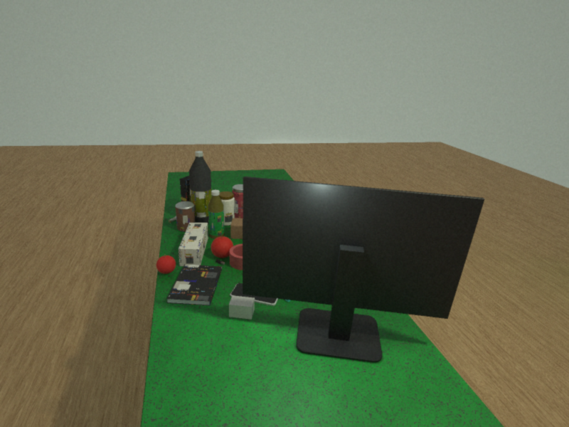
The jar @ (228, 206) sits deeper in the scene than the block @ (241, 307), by 20 inches.
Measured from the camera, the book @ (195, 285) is 43 inches away.
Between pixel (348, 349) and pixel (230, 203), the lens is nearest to pixel (348, 349).
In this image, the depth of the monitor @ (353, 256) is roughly 32 inches.
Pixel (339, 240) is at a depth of 33 inches.
